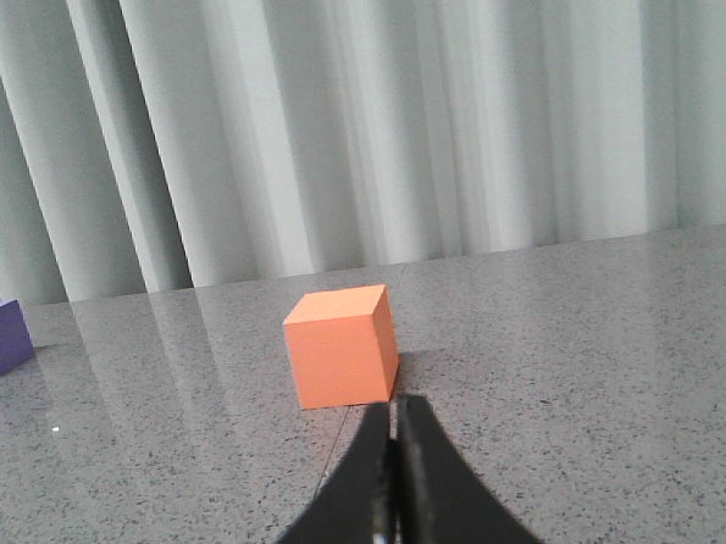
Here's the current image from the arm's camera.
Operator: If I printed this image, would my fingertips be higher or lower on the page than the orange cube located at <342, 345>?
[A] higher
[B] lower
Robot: [B]
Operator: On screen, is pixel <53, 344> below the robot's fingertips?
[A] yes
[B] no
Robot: [B]
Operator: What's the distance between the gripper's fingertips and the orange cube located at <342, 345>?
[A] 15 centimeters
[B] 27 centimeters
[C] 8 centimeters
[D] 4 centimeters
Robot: [B]
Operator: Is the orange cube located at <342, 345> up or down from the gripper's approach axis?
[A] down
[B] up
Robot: [A]
